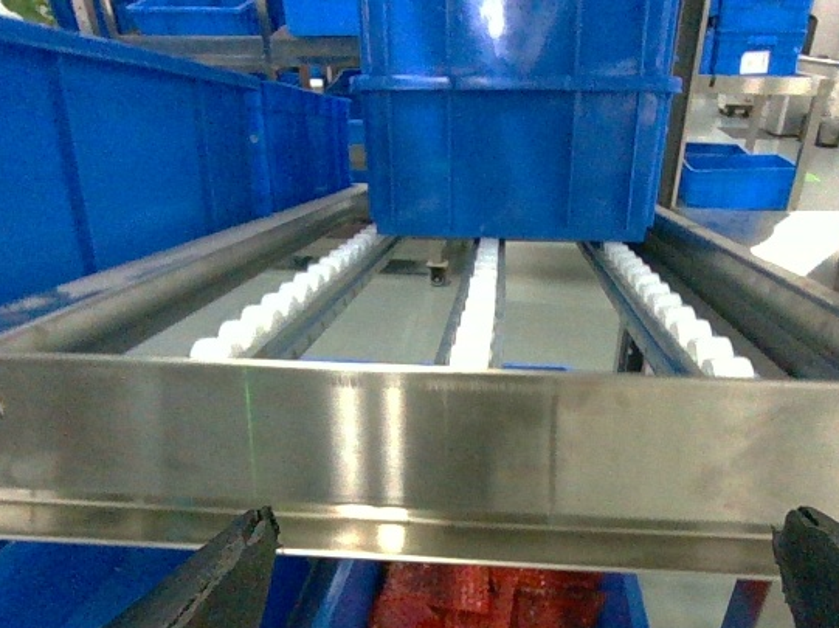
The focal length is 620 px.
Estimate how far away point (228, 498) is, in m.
0.29
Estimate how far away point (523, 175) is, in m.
0.69
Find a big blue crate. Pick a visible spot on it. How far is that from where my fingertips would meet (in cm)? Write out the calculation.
Where the fingertips would meet: pixel (523, 525), depth ≈ 10.1 cm
Big blue crate: pixel (520, 115), depth ≈ 66.8 cm
Forward = object depth - fingertip depth = 66.8 - 10.1 = 56.7 cm
Right of the fingertips ≈ 4.7 cm
Down from the fingertips ≈ -31.2 cm
Distance = √(forward² + right² + down²) = √(56.7² + 4.7² + (-31.2)²) = 64.9 cm
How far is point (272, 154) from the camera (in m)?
0.77
